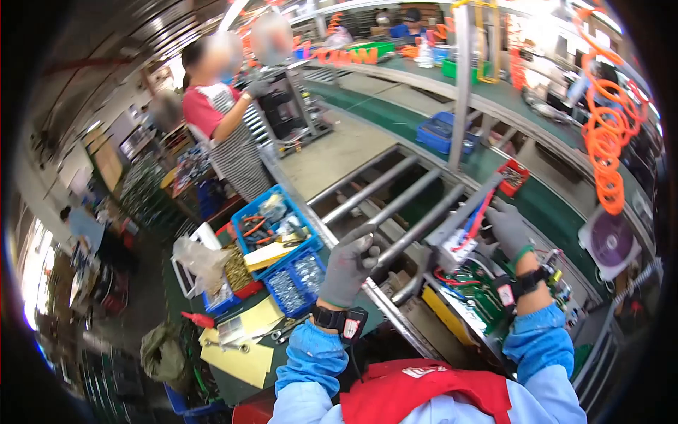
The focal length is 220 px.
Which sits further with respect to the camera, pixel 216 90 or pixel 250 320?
pixel 216 90

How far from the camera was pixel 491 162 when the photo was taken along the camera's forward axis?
3.346ft

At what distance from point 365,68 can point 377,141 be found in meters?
0.429

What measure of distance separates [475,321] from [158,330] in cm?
150.1

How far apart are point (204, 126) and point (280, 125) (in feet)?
1.607

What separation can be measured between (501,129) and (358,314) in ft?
9.121

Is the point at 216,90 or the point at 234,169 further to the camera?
the point at 234,169

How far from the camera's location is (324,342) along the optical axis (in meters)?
0.317

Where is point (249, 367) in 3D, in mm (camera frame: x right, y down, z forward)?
(-308, 536, 533)

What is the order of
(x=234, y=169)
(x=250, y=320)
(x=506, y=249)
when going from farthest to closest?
(x=234, y=169) → (x=250, y=320) → (x=506, y=249)

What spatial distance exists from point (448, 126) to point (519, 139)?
123.6cm

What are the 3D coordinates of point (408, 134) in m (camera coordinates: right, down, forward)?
(0.404, -0.434, 1.199)

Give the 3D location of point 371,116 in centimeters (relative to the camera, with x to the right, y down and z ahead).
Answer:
(21.1, -61.7, 138.0)

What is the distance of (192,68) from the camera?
2.609ft

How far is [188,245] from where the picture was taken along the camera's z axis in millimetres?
580

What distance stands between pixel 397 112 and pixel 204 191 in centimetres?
181.5

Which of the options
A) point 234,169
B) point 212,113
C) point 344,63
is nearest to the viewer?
point 212,113

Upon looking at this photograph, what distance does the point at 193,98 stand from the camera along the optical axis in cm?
76.0

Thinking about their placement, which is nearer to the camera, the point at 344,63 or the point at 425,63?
the point at 425,63

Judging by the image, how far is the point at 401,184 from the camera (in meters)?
1.972

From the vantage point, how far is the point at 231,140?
3.529 ft

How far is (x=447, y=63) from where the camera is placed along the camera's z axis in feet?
2.287

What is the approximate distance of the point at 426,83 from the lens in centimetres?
72.9
